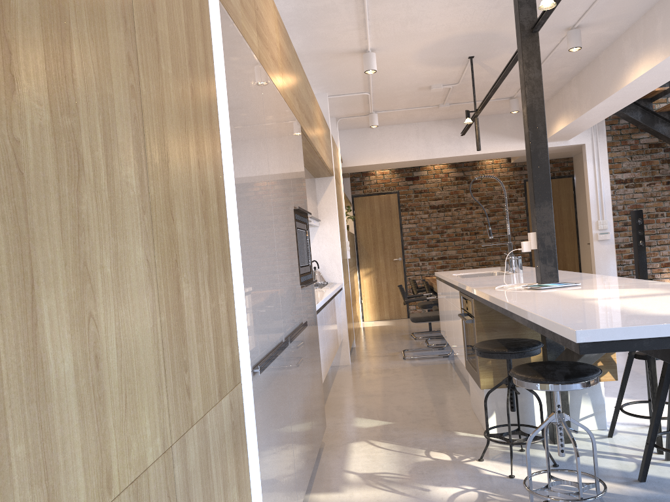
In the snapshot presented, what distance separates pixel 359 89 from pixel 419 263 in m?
4.21

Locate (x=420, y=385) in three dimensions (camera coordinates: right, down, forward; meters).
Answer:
(0.72, 1.07, 4.92)

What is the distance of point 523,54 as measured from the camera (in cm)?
325

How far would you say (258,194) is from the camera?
2142 millimetres

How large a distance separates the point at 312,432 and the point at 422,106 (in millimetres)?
5031

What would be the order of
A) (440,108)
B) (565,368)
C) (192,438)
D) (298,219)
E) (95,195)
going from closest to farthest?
(95,195)
(192,438)
(565,368)
(298,219)
(440,108)

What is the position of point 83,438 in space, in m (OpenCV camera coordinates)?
(-0.35, 0.25, 0.81)

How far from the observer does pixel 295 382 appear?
2.60 metres

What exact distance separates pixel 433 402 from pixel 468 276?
128 centimetres

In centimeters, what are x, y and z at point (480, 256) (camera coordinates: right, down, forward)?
(241, -6, 959)

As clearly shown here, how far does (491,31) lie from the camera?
4.69m

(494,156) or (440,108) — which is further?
(494,156)

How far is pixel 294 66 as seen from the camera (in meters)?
3.54

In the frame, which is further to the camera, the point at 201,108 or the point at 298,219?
the point at 298,219

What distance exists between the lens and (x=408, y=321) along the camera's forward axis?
9327mm

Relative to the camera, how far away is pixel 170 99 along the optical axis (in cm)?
128

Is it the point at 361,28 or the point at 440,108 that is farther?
the point at 440,108

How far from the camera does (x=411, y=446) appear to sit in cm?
344

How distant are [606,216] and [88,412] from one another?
800 centimetres

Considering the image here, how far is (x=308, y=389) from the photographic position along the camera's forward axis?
2974mm

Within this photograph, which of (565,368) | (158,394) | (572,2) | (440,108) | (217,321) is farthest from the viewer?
(440,108)

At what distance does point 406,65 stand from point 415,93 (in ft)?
3.31

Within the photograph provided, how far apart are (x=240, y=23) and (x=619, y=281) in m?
2.26
